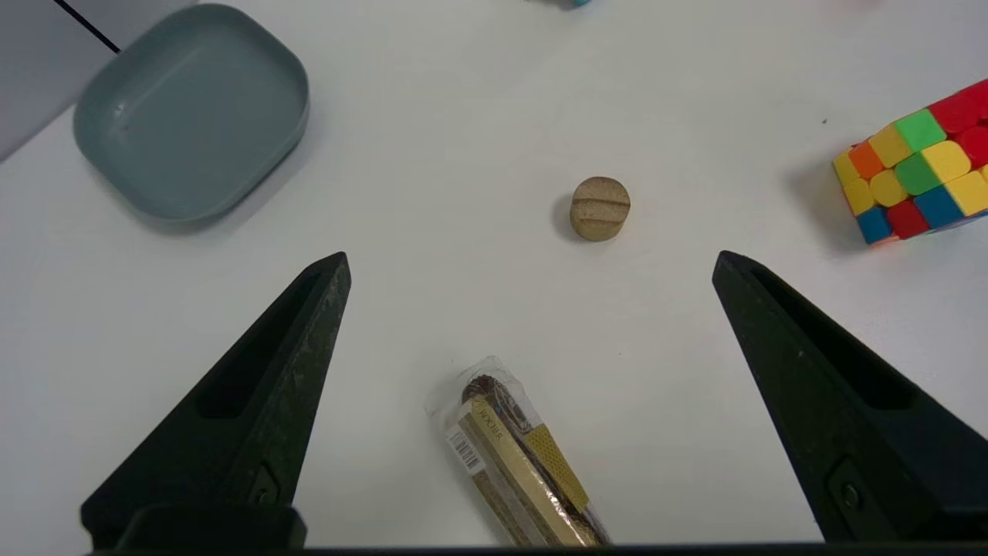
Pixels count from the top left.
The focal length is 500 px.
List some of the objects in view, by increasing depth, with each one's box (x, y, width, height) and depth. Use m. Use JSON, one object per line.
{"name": "colorful Rubik's cube", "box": [834, 80, 154, 164], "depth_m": 0.231}
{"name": "small blue object", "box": [914, 185, 50, 44], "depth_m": 0.234}
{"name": "clear plastic wrapped package", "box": [426, 356, 184, 190], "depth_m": 0.238}
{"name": "small blue object", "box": [858, 207, 34, 37], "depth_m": 0.268}
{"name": "wooden cylinder", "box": [570, 177, 61, 65], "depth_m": 0.274}
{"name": "gray plastic tray", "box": [74, 5, 235, 217], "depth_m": 0.328}

